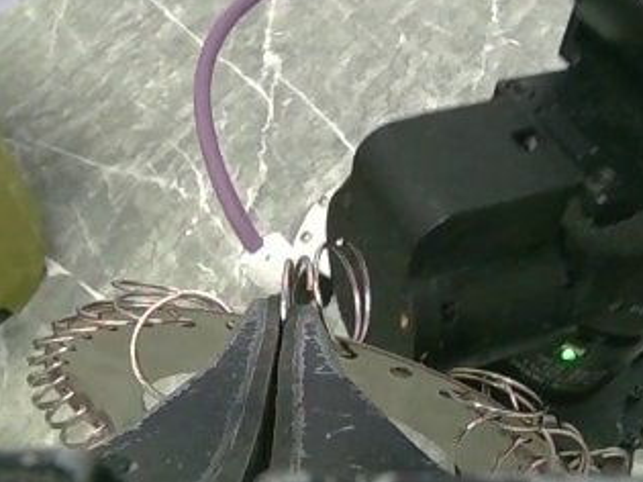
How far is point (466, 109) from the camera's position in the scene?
8.04 inches

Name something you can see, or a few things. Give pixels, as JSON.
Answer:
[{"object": "keyring", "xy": [107, 354]}, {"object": "purple cable", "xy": [205, 80]}]

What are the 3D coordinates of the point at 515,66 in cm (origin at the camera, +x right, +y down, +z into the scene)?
(14.2, -12.8, 58.1)

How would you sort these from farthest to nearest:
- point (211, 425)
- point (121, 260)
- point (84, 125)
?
point (84, 125), point (121, 260), point (211, 425)

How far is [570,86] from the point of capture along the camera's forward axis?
21.3 cm

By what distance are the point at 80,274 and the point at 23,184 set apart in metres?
0.07

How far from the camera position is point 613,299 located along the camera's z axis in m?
0.22

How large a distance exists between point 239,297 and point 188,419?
15.69 inches

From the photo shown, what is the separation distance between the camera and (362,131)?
0.56m

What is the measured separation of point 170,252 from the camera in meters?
0.52

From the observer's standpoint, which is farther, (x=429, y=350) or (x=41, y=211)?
(x=41, y=211)

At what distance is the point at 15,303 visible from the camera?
50.0 centimetres

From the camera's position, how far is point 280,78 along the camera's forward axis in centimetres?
60.9

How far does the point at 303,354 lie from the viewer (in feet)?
0.38

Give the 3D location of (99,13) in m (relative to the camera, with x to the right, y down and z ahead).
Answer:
(-0.197, -0.201, 0.700)

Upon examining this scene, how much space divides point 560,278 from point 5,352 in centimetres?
38.3

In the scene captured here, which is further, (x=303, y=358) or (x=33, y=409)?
(x=33, y=409)

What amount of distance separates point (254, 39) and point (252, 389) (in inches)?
22.65
